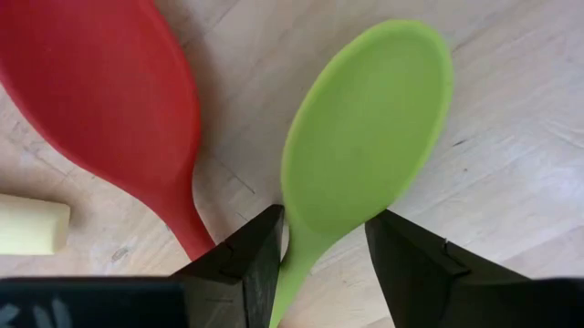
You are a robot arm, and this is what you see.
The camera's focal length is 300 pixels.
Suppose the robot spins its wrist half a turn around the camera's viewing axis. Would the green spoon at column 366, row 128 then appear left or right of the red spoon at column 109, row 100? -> Left.
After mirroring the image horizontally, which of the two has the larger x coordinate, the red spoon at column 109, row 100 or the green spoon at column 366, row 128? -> The red spoon.
